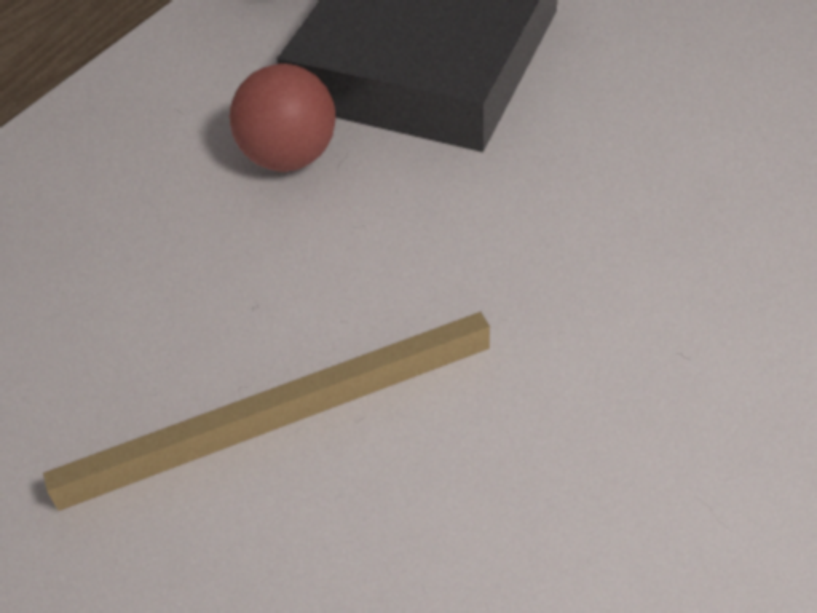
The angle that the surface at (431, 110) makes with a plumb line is 0°.
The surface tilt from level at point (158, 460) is 89°.
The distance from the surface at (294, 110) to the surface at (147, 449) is 19.3 cm.
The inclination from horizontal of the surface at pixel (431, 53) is 0°.
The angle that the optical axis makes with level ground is 50°.
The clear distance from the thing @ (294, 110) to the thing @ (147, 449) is 13.0 cm.
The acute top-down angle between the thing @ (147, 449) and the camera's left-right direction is 23°.
